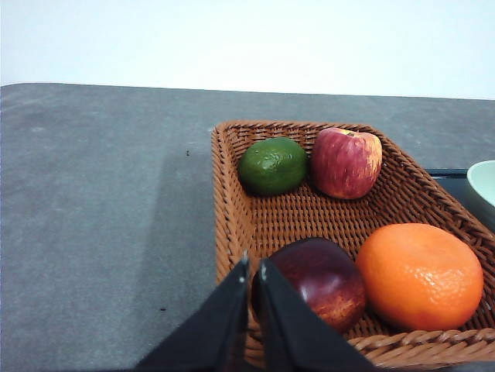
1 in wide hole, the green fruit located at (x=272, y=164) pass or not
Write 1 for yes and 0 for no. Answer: 0
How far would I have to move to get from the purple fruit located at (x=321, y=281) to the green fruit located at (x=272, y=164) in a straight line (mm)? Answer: 161 mm
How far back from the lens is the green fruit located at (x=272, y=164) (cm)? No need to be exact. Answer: That's 34 cm.
